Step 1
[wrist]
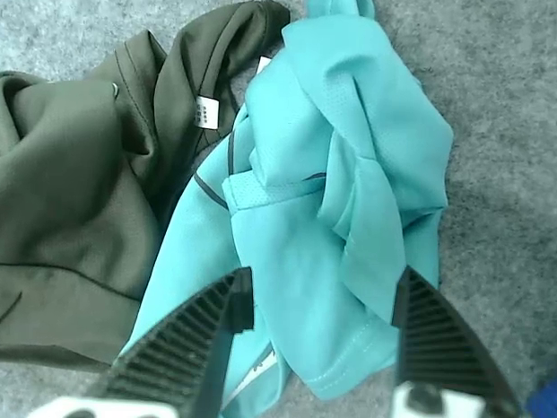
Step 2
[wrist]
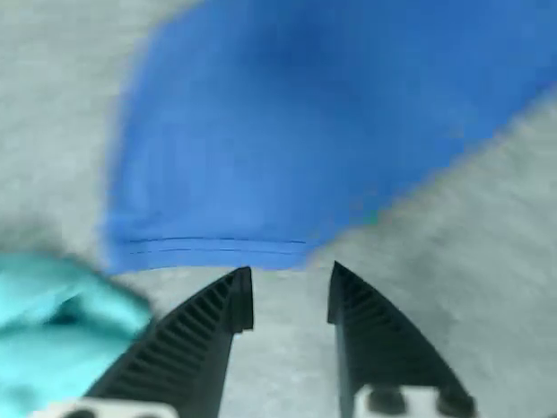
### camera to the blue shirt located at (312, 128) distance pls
23.4 centimeters

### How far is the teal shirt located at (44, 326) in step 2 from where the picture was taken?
23.6 centimeters

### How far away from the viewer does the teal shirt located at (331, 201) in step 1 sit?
16.0 centimeters

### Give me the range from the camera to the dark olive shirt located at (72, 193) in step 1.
16.3 centimeters

